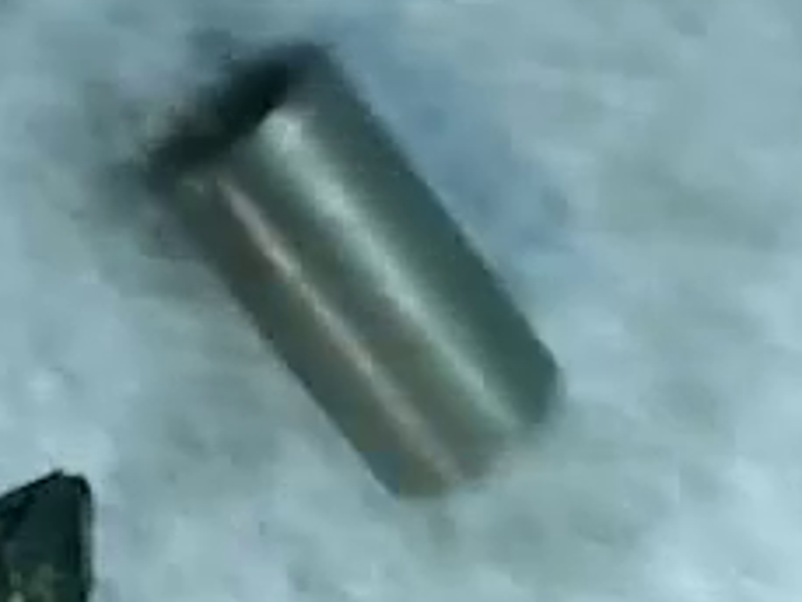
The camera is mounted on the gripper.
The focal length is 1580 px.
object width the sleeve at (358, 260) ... 1.8cm
